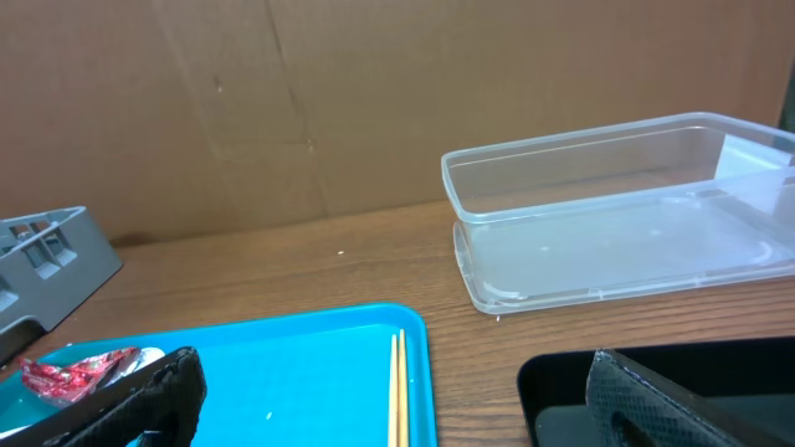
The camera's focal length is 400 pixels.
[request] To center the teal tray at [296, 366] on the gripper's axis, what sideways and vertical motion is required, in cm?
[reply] The gripper should go 8.8 centimeters to the left and 19.4 centimeters down.
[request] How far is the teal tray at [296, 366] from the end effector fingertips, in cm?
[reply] Looks like 29.1 centimeters.
